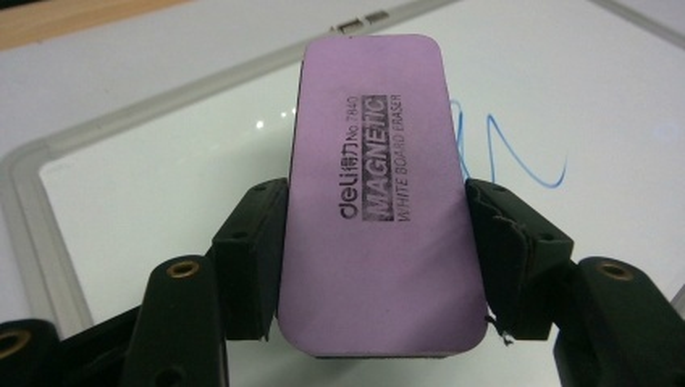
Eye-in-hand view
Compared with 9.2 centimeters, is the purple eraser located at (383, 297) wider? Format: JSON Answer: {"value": false}
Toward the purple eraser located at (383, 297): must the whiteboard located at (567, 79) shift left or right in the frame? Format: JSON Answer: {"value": "left"}
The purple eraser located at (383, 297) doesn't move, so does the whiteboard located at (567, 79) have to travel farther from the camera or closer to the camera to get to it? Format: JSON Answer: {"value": "closer"}
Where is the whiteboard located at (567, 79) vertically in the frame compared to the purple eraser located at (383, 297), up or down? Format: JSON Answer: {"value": "up"}
